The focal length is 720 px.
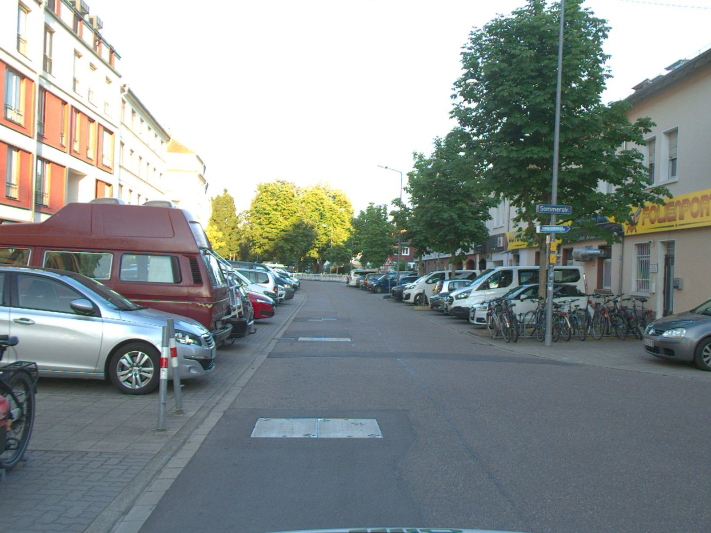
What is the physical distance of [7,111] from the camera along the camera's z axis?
113 feet

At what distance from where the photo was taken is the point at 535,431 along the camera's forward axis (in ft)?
24.9

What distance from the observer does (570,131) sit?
64.8ft

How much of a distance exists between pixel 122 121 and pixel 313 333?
3946 cm

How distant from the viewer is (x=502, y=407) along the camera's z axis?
879cm

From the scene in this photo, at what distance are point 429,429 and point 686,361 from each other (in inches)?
344

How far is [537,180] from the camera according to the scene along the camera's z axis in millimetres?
19779

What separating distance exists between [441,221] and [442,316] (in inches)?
234

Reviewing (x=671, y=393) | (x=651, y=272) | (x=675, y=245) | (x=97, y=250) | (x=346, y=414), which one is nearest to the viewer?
(x=346, y=414)

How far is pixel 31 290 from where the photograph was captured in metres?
9.20

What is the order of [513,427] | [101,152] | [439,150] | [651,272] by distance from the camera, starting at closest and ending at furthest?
[513,427]
[651,272]
[439,150]
[101,152]

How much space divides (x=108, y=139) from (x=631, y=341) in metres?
41.3

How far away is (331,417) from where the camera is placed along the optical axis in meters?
8.01

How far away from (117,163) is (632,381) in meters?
46.2

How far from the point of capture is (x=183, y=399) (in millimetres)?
8880

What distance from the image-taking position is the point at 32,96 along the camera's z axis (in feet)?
121

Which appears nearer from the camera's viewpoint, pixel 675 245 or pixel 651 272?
pixel 675 245

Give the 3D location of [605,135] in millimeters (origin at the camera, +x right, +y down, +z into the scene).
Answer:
(7052, -3531, 20112)

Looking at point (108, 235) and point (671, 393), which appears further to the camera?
point (108, 235)

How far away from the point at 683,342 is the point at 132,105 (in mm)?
50505

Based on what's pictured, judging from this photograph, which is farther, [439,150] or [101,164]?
[101,164]

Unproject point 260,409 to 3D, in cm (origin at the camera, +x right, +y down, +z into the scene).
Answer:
(-112, 160, 847)

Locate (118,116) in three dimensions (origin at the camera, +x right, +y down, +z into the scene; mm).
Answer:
(-16881, -10205, 51324)
